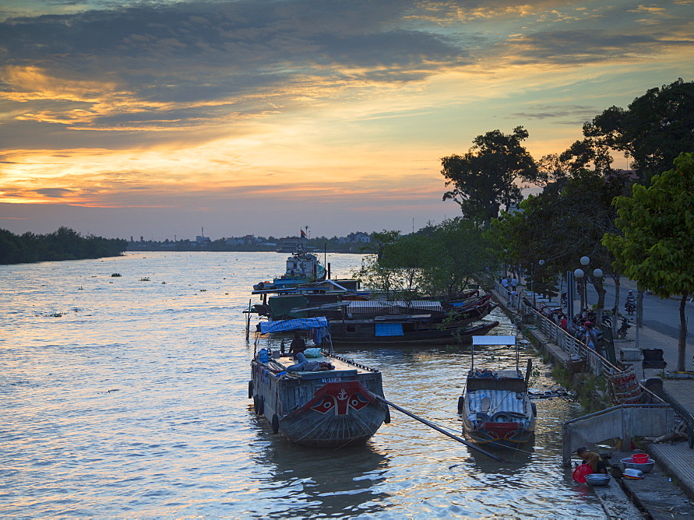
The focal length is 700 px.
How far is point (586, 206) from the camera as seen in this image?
3371cm

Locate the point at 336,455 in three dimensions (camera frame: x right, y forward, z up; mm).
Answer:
(-316, 20328, -5645)

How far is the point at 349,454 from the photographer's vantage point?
20359 mm

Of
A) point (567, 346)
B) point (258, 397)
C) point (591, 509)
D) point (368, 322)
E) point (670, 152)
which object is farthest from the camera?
point (670, 152)

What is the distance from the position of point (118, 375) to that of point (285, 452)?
18.5 m

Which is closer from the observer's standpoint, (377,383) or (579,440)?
(579,440)

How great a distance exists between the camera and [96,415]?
27145 mm

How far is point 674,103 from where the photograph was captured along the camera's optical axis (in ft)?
178

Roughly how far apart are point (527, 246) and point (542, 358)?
5.80 metres

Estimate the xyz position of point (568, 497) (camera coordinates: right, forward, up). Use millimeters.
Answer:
(4911, 15599, -5284)

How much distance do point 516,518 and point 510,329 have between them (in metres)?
32.8

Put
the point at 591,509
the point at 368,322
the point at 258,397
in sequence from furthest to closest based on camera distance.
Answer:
the point at 368,322
the point at 258,397
the point at 591,509

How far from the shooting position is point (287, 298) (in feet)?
176

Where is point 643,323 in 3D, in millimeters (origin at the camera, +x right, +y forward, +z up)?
(15730, 37241, -3367)

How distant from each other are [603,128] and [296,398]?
54.2m

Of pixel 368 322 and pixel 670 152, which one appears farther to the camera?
pixel 670 152

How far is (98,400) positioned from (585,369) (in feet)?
65.5

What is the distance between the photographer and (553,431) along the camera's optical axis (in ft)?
69.4

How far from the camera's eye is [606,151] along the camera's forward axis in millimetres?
66425

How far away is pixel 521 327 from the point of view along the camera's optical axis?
4162 centimetres

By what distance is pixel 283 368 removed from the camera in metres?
22.8

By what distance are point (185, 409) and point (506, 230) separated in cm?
3487

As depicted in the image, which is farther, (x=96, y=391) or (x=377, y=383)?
(x=96, y=391)
